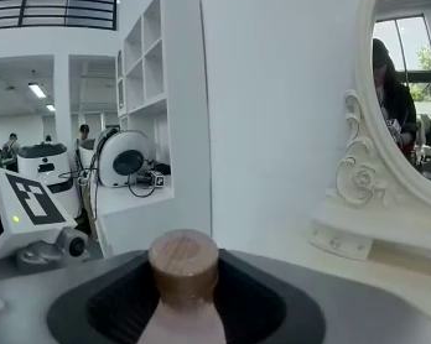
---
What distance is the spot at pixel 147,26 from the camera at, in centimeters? The camera sees the spot at pixel 147,26 at a depth of 91.7cm.
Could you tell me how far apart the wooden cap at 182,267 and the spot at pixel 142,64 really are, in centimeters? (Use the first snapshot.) The direct distance between the wooden cap at 182,267 and the spot at pixel 142,64 works out to 119.7cm.
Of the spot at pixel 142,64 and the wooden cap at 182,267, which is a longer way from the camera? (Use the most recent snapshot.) Of the two, the spot at pixel 142,64 and the wooden cap at 182,267, the farther is the spot at pixel 142,64.
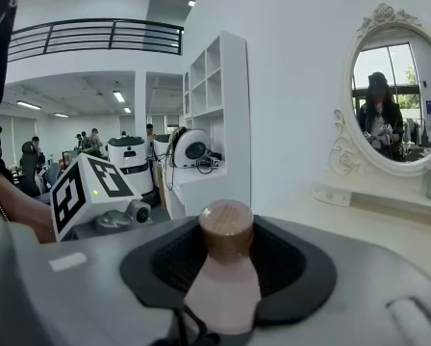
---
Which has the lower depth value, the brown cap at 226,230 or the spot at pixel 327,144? Of the brown cap at 226,230 and the spot at pixel 327,144, the shallower in depth is the brown cap at 226,230.
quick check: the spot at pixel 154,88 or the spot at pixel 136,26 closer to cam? Between the spot at pixel 154,88 and the spot at pixel 136,26, the one closer to the camera is the spot at pixel 136,26.
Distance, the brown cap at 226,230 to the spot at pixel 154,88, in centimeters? The direct distance between the brown cap at 226,230 and the spot at pixel 154,88 works out to 451.6cm.
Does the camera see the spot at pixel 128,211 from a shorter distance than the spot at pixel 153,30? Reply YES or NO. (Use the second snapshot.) YES
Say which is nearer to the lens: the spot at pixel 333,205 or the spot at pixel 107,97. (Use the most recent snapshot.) Comparing the spot at pixel 333,205 and the spot at pixel 107,97, the smaller distance from the camera belongs to the spot at pixel 333,205.
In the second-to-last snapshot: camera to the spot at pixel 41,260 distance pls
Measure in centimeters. The estimated depth of the spot at pixel 41,260 from the camera is 9.7cm.
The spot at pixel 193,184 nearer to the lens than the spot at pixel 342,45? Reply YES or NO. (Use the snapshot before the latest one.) NO
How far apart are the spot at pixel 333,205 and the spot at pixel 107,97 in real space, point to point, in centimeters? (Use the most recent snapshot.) The vector from the spot at pixel 333,205 to the spot at pixel 107,97 has a length of 561.7cm.
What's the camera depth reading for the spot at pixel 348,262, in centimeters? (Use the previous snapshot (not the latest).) The distance between the lens and the spot at pixel 348,262 is 41.3cm.
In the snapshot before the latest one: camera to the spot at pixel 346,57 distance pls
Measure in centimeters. The z-distance from the camera to the spot at pixel 346,57 is 45.6cm.
